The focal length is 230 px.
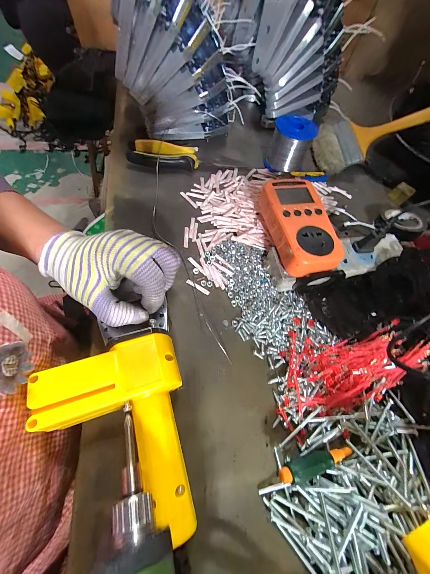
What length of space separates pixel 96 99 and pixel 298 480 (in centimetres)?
109.2

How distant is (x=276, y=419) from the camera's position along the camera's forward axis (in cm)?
23.1

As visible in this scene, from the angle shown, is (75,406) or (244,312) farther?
(244,312)

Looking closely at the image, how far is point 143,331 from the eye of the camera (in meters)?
0.21

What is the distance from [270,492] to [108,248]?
26.2cm

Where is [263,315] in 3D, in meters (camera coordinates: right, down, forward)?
(0.058, 0.035, 0.270)

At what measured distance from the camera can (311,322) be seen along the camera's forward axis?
0.861 ft

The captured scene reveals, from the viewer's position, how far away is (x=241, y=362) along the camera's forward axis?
253 mm

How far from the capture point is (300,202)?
0.28 meters

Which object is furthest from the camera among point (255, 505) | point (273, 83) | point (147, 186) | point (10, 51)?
point (10, 51)

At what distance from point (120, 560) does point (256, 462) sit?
0.435 ft

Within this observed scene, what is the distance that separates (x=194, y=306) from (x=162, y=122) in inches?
12.41

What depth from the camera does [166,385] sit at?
194 millimetres

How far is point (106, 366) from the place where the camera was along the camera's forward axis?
19.1cm

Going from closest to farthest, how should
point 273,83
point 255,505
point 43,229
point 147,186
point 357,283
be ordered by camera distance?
1. point 255,505
2. point 43,229
3. point 357,283
4. point 147,186
5. point 273,83

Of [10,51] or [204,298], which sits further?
[10,51]

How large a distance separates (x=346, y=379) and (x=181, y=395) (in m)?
0.17

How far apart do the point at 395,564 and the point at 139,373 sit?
254 millimetres

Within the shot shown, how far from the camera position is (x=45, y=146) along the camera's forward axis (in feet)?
4.51

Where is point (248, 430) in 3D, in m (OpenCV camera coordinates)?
(0.033, 0.142, 0.224)

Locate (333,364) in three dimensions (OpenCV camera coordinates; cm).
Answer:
(12.3, 8.1, 23.6)

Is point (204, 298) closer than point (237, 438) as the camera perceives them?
No

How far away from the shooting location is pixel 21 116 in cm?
136.6
